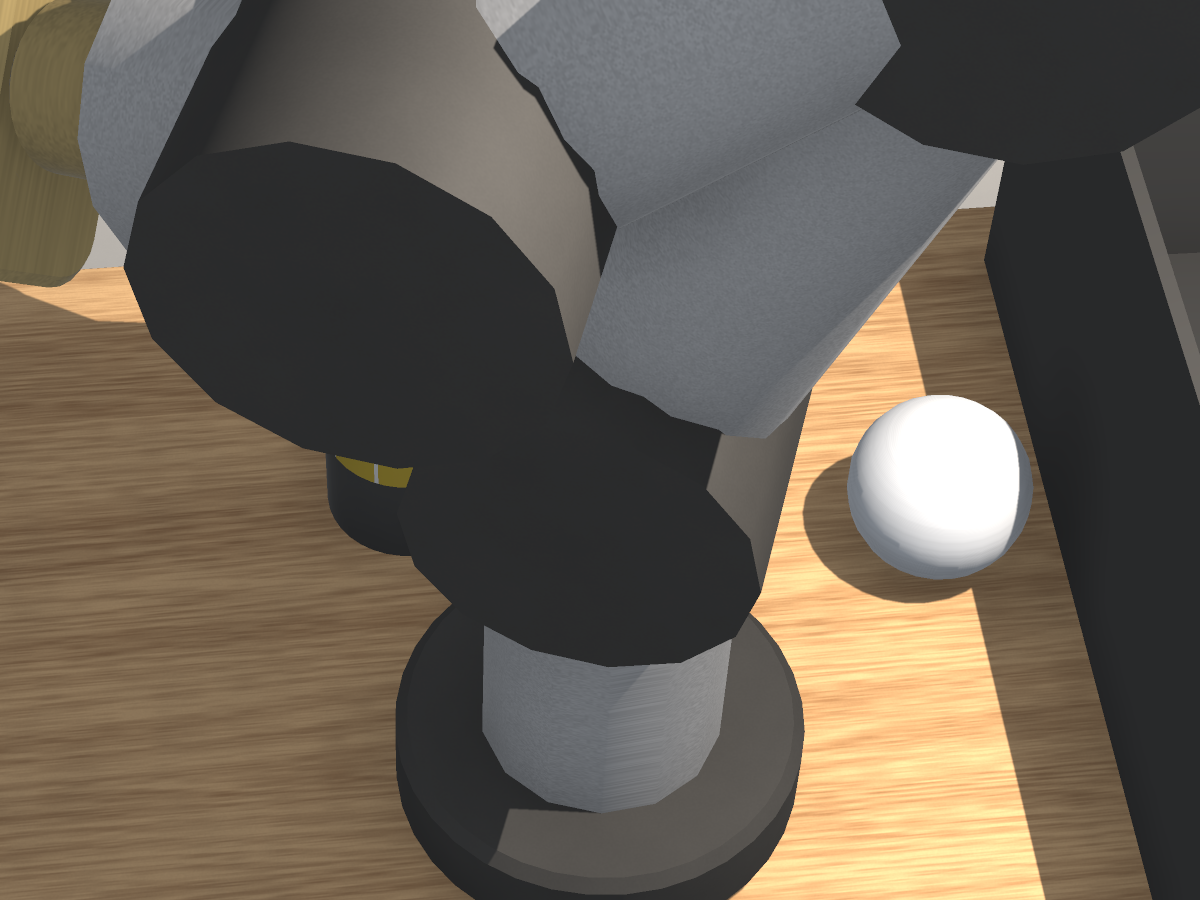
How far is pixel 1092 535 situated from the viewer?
1032 mm

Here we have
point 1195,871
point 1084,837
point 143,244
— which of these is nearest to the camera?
point 143,244

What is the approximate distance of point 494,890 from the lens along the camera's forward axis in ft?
3.137

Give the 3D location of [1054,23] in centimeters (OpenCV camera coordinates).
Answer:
(10.0, -9.4, 63.8)

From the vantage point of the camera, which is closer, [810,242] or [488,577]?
[810,242]

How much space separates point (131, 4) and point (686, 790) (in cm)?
37.3

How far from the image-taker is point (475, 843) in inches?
37.32

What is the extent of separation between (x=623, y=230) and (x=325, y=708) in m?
0.307

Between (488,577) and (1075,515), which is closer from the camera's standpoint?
(488,577)

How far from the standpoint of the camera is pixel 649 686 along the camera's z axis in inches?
35.61

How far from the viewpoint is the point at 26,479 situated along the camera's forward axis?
107.9 centimetres

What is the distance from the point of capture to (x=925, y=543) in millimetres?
1026

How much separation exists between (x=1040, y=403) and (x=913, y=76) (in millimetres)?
450

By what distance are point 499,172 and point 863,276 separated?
0.147 m

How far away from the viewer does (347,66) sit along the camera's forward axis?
637 millimetres

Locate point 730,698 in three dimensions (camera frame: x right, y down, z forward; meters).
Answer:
(0.044, 0.084, 0.987)

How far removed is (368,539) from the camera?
1061mm

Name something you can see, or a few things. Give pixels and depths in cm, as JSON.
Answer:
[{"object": "ball", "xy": [940, 487], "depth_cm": 101.8}]
